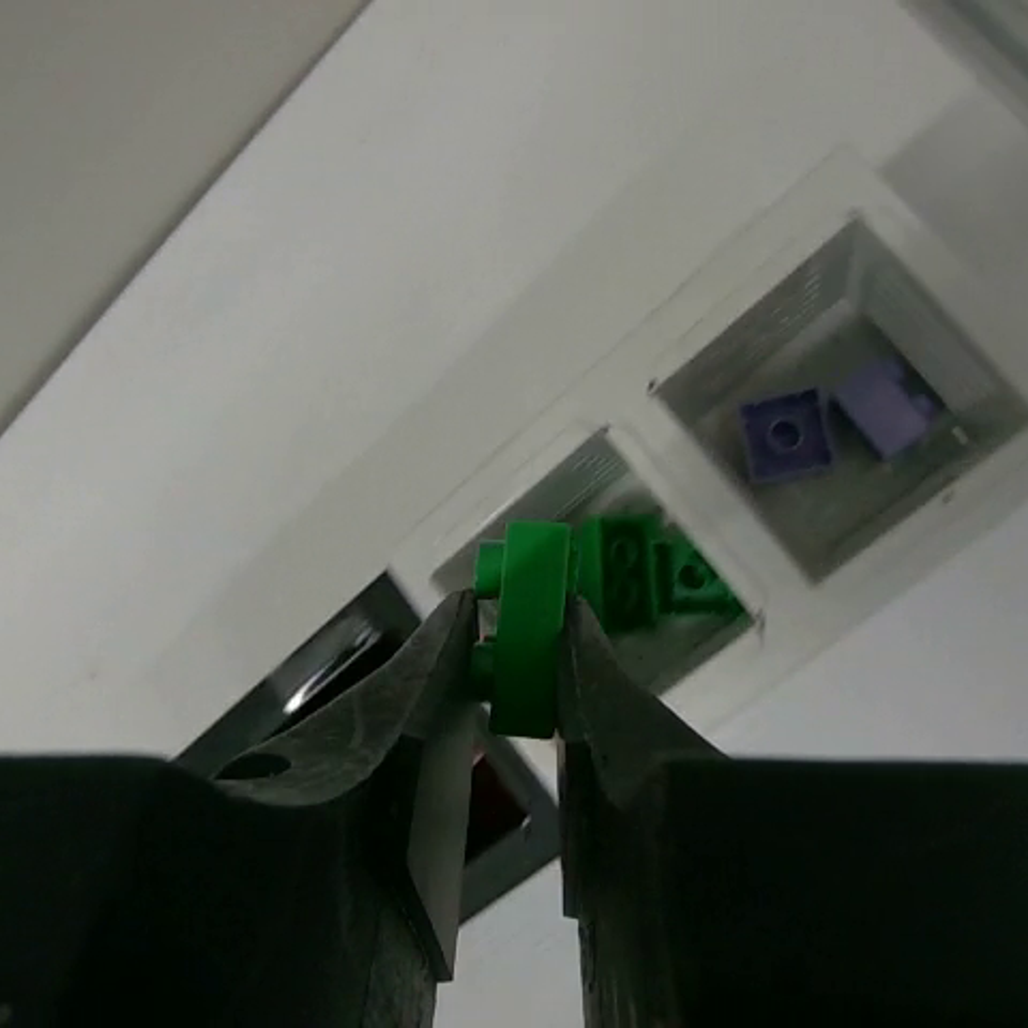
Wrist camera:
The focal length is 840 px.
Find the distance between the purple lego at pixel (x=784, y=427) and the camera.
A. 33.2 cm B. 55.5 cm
A.

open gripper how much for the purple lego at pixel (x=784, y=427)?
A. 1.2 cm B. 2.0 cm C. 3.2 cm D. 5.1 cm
C.

